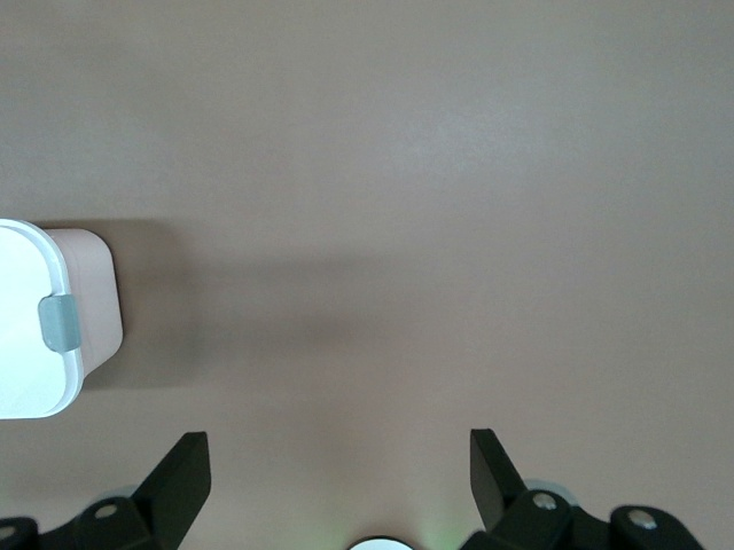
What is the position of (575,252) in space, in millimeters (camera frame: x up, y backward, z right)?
(33, -603, 280)

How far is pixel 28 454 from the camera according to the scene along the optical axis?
0.72m

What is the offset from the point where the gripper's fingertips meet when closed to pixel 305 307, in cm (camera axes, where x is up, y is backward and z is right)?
(1.5, -47.8, -8.2)

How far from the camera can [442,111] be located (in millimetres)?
577

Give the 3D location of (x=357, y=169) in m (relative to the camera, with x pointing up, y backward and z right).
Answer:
(0.145, -0.598, -0.017)

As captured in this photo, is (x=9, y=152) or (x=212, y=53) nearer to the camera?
(x=212, y=53)

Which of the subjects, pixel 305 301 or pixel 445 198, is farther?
pixel 305 301

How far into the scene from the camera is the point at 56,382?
0.52m

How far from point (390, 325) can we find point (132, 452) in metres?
0.47

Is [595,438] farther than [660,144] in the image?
Yes

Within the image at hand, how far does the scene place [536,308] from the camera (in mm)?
622

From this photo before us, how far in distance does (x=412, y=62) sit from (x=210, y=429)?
1.998ft

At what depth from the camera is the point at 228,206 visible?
619 millimetres

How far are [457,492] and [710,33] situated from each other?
2.324 feet

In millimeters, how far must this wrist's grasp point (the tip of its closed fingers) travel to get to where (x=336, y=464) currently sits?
576

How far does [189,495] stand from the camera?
0.13 metres

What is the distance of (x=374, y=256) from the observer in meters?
0.62

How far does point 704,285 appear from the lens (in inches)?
23.67

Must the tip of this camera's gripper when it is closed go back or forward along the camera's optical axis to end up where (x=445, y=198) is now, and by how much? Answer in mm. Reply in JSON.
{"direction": "forward", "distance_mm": 435}

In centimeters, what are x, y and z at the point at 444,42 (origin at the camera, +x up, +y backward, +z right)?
(29.8, -56.1, 9.5)

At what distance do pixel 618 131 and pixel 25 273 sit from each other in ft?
2.41

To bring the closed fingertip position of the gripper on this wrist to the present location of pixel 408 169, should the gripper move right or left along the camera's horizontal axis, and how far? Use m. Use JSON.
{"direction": "right", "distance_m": 0.063}

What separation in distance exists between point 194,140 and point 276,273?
0.699ft

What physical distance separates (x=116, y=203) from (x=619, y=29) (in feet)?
2.31

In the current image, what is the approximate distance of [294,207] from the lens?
61.4 cm
